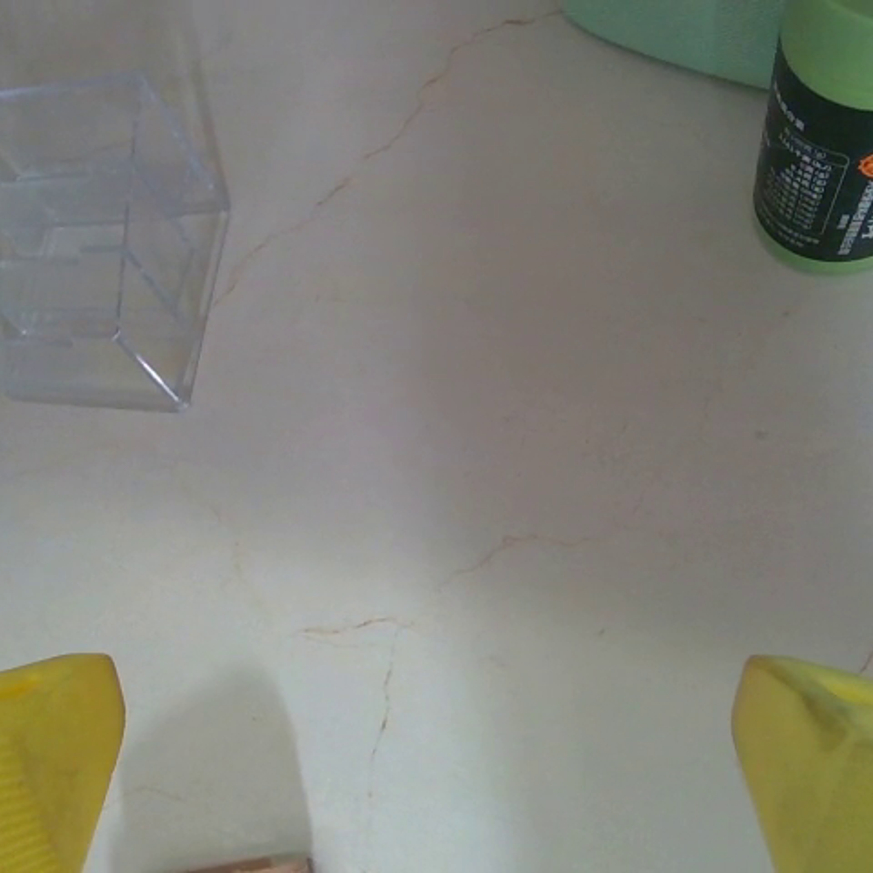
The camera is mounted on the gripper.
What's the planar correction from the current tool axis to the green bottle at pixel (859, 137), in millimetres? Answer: Right 100 mm, up 61 mm.
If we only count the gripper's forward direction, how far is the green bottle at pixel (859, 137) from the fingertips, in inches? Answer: Approximately 4.3 in.
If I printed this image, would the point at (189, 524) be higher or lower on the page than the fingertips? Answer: Higher.
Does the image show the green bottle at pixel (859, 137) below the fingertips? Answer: No.
